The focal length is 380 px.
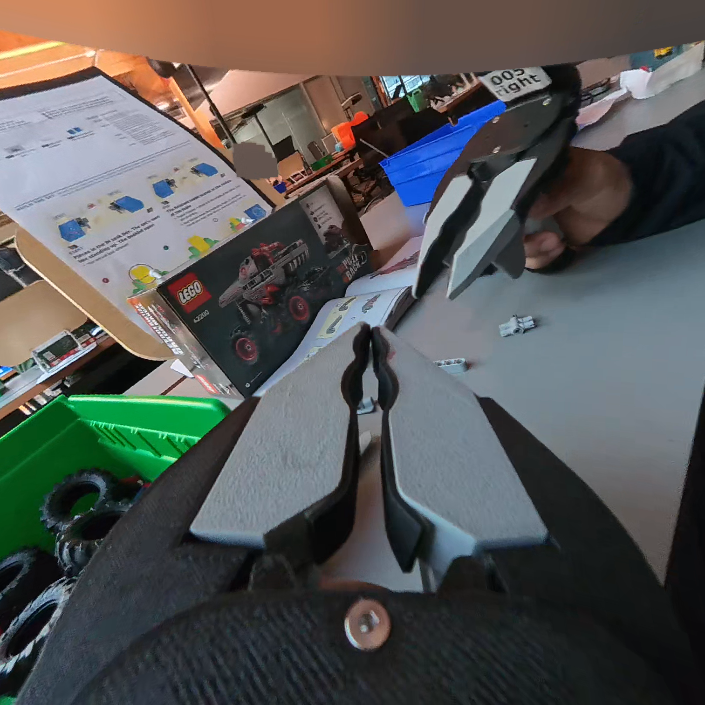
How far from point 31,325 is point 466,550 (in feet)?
6.196

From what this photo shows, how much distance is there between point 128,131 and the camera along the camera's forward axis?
58.7cm

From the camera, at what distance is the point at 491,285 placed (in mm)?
356

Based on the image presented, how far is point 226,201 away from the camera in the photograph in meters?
0.585

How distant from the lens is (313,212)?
0.475 meters

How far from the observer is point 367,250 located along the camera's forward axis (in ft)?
1.708

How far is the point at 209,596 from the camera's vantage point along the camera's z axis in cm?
5.6

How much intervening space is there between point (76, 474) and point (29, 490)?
0.036m

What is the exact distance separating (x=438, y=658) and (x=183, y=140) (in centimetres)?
72.0

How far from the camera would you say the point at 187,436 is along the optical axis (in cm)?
21.9

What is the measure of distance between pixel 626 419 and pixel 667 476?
0.035m

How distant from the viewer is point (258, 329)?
418mm

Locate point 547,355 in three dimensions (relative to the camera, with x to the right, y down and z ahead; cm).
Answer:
(13.0, 0.2, 24.2)

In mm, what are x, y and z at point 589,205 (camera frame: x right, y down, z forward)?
(180, -110, 277)

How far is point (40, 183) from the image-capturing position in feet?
1.629

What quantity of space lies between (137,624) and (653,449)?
19.7 cm

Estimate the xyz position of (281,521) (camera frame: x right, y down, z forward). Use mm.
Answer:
(-12, 30, 66)

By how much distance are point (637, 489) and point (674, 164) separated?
259 mm
